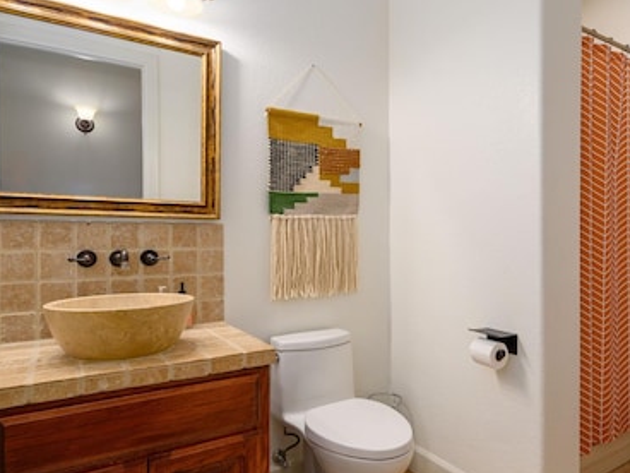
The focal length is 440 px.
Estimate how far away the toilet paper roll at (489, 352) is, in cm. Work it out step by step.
Edges: (469, 346), (509, 359)
Actual size ~ 15.3 cm
Apparent size = sqrt((509 - 469)**2 + (359 - 346)**2) = 42 px
Depth = focal length * actual size / apparent size = 440 * 15.3 / 42 = 160.3 cm
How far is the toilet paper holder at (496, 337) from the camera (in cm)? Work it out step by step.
Edges: (470, 328), (516, 354)
Actual size ~ 19.7 cm
Apparent size = sqrt((516 - 470)**2 + (354 - 328)**2) = 53 px
Depth = focal length * actual size / apparent size = 440 * 19.7 / 53 = 163.5 cm
